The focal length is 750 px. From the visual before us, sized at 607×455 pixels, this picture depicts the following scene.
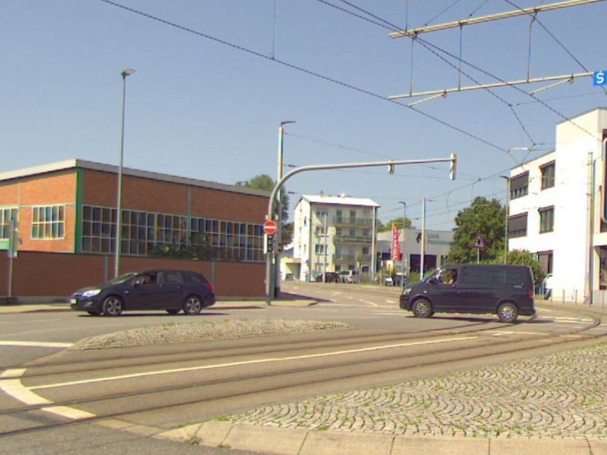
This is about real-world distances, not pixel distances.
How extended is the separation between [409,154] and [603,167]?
26840mm

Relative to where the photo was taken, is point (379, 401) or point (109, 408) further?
point (109, 408)

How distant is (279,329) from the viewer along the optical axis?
17663 millimetres

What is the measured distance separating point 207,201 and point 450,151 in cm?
1282

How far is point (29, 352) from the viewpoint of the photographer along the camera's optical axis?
12.8 meters

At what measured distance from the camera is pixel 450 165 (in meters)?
33.9

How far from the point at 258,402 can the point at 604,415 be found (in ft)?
11.2

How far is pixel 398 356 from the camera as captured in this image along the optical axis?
1309 centimetres

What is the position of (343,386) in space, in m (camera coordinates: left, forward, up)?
(-0.52, 9.62, -1.97)

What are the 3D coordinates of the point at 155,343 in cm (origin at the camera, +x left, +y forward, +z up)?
(276, 1456, -212)

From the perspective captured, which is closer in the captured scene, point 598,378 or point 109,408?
point 109,408

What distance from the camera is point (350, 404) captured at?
285 inches

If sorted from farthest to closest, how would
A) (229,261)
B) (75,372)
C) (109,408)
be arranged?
(229,261) > (75,372) > (109,408)

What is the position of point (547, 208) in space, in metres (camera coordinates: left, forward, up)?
(-19.49, 58.51, 1.49)

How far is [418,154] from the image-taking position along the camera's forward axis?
33996 mm

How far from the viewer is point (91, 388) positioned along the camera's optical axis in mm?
9360

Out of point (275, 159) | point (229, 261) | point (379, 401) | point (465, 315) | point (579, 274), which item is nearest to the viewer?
point (379, 401)

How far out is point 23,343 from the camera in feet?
46.0

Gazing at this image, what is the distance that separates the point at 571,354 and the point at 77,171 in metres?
26.3

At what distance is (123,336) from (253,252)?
2692 cm

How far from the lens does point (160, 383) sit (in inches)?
391

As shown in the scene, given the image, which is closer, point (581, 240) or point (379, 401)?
point (379, 401)

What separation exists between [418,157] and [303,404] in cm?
2789
